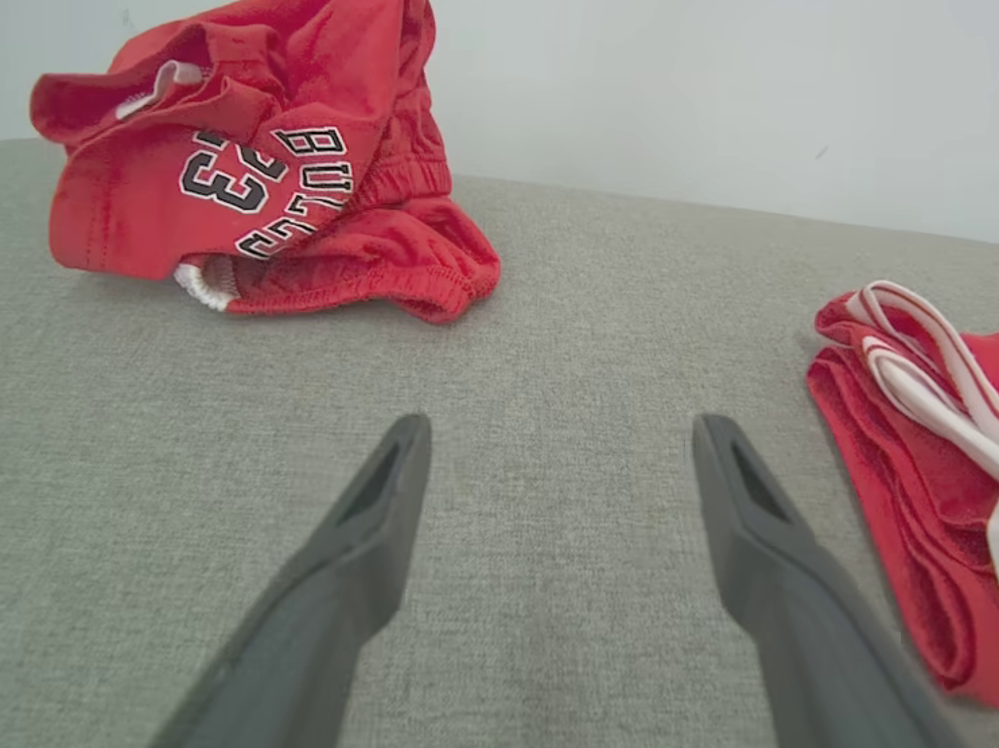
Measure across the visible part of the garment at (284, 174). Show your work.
Real size ≈ 14.6 cm
Endpoints: (50, 238), (439, 133)
Size in the image = √((439 - 50)² + (238 - 133)²) = 403 px
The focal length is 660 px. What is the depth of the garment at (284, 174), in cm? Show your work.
Depth = focal length · real size / size in the image = 660 · 14.6 / 403 = 23.9 cm
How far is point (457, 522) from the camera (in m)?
0.185
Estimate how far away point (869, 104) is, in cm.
55.7
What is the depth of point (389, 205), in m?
0.267
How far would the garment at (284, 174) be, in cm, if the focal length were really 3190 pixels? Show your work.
Depth = focal length · real size / size in the image = 3190 · 14.6 / 403 = 115.6 cm
